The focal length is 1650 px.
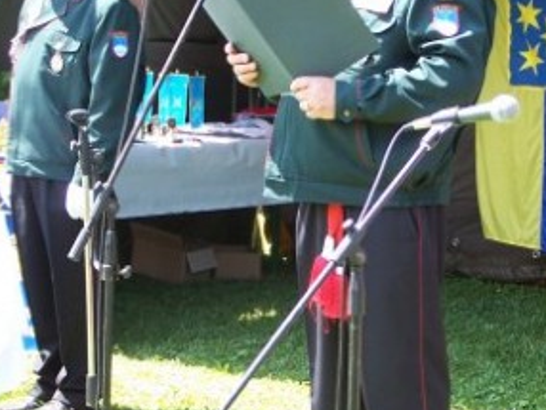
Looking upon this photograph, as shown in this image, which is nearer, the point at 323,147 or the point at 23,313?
the point at 323,147

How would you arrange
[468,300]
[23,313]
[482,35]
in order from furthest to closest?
[468,300], [23,313], [482,35]

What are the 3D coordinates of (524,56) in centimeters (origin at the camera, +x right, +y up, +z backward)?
(120, 71, -783)

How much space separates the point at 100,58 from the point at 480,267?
345 cm

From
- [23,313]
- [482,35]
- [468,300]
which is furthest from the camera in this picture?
[468,300]

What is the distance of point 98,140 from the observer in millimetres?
5483

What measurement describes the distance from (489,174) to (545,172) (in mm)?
344

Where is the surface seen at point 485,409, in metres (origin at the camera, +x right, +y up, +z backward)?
(0.76, -0.73, -5.86)

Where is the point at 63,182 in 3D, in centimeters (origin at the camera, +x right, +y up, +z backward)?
(-71, 8, -563)

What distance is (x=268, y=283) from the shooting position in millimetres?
8658

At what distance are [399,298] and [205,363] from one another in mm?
2860

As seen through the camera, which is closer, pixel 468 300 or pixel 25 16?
pixel 25 16

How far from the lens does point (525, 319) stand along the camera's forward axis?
295 inches

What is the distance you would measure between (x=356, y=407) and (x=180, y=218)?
6.08 meters

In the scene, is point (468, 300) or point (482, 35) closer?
point (482, 35)

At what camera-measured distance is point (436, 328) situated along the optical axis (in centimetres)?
402

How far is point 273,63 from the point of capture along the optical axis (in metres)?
3.83

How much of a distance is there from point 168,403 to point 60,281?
26.8 inches

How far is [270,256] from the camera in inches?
366

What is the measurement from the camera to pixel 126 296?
8279 mm

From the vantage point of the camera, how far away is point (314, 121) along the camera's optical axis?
13.0ft

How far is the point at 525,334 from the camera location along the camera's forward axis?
23.5ft

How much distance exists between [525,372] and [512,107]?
386 centimetres
